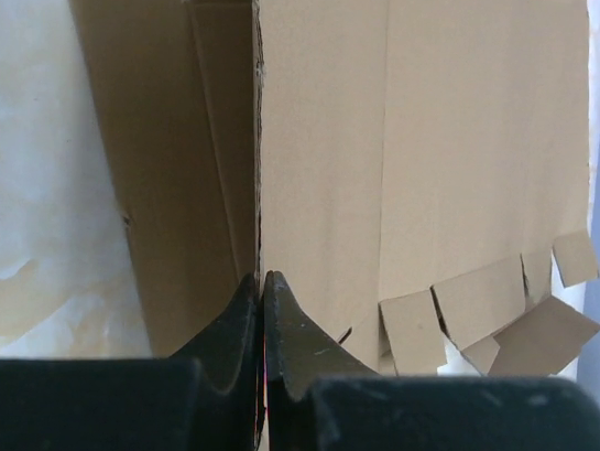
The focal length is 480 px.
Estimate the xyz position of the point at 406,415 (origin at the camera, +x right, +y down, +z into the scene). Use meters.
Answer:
(0.007, 0.013, 0.032)

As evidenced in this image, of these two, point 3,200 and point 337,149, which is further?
point 337,149

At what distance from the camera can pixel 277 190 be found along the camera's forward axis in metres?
0.252

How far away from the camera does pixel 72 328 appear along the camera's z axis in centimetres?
20.5

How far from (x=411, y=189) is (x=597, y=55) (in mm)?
541

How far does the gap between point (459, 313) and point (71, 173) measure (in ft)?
1.159

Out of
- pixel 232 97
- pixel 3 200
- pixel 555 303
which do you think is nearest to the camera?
pixel 3 200

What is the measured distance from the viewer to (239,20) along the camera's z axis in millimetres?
250

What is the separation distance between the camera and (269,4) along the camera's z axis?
23.5 centimetres

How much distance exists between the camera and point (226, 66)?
0.247m

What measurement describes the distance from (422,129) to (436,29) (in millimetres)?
75

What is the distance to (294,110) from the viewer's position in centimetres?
25.7

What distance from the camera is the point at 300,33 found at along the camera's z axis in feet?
0.834

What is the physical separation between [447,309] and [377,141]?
0.577 ft

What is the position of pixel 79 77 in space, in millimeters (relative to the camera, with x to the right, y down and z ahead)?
(-95, -64, 198)

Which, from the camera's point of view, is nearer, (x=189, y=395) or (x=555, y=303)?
(x=189, y=395)

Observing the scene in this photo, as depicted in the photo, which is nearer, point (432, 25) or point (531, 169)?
point (432, 25)

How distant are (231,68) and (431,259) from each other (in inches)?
9.04

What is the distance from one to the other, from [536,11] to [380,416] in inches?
20.93

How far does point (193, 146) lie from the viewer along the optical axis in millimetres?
241

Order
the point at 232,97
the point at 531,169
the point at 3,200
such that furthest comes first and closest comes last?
the point at 531,169, the point at 232,97, the point at 3,200

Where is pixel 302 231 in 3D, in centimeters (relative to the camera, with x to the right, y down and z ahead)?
(0.1, 0.3, 27.2)

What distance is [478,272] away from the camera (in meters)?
0.458
